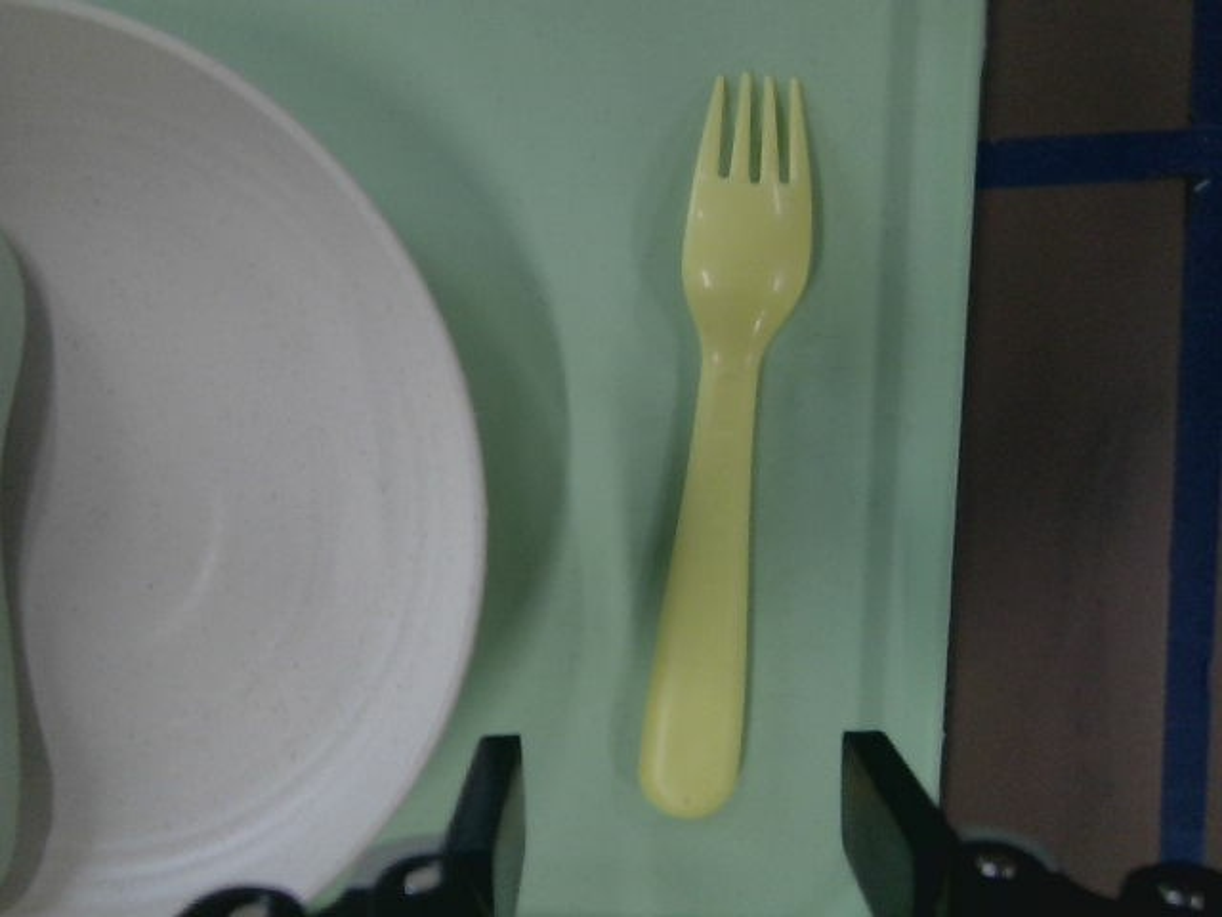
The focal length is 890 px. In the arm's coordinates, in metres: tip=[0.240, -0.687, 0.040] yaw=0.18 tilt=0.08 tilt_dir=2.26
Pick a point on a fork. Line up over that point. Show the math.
Fork: pixel (749, 234)
Where the gripper would land: (677, 719)
Error right in the image ~ 0.017 m
Error up in the image ~ 0.103 m
Image right, in the arm's axes = (cos(yaw), sin(yaw)) = (cos(0.18), sin(0.18)) = (0.984, 0.179)
Image up, in the arm's axes = (-sin(yaw), cos(yaw)) = (-0.179, 0.984)
Move = error right * image right + error up * image up = 0.017 * (0.984, 0.179) + 0.103 * (-0.179, 0.984) = (-0.002, 0.104) m
Target = tip + move = (0.240, -0.687) + (-0.002, 0.104) = (0.238, -0.583) m
Length of the move = sqrt((-0.002)**2 + 0.104**2) = 0.104 m
Already lined up (within 0.02 m)? 0.104 >= 0.02, so no
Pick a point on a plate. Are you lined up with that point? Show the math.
Plate: pixel (243, 478)
Where the gripper would land: (677, 719)
Error right in the image ~ -0.094 m
Error up in the image ~ 0.055 m
Image right, in the arm's axes = (cos(yaw), sin(yaw)) = (cos(0.18), sin(0.18)) = (0.984, 0.179)
Image up, in the arm's axes = (-sin(yaw), cos(yaw)) = (-0.179, 0.984)
Move = error right * image right + error up * image up = -0.094 * (0.984, 0.179) + 0.055 * (-0.179, 0.984) = (-0.102, 0.037) m
Target = tip + move = (0.240, -0.687) + (-0.102, 0.037) = (0.138, -0.650) m
Length of the move = sqrt((-0.102)**2 + 0.037**2) = 0.109 m
Lined up (within 0.02 m)? 0.109 >= 0.02, so no
